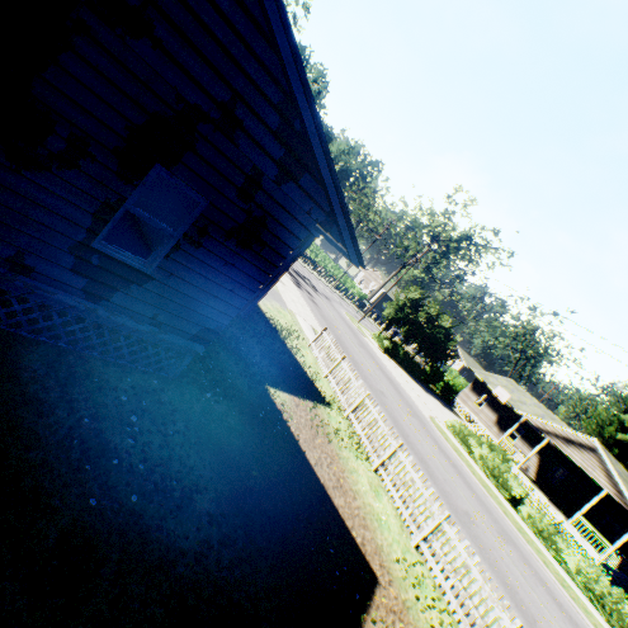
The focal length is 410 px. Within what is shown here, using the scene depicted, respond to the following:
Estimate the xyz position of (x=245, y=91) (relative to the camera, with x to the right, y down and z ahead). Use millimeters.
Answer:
(-995, -3221, 5694)

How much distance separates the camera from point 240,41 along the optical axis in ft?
17.2

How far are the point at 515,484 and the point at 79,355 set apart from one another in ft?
86.5

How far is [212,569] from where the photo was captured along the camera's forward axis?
223 inches

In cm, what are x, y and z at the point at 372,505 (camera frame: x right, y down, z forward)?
(152, 502, 1101)

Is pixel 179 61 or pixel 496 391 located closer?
pixel 179 61

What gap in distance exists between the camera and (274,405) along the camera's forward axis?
11360 millimetres

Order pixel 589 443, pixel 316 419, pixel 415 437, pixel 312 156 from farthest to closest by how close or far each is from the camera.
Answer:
pixel 589 443 > pixel 415 437 > pixel 316 419 > pixel 312 156

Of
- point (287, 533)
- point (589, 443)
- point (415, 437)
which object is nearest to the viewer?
point (287, 533)

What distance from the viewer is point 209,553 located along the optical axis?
5829mm

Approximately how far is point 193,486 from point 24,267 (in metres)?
4.18

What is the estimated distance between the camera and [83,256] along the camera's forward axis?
596 centimetres

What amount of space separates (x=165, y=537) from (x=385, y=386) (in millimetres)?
21589

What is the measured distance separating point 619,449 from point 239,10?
55056 mm

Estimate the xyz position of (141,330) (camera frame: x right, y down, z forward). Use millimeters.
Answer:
(-3094, 284, 7189)

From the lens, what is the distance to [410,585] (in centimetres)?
917

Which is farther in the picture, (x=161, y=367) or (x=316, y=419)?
(x=316, y=419)

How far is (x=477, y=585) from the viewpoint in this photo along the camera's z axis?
949cm

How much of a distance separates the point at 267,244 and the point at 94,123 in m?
3.41

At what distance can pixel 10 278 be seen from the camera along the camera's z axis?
5.52 metres

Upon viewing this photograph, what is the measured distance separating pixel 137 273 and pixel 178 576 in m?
4.35

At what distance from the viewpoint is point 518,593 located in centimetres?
1411
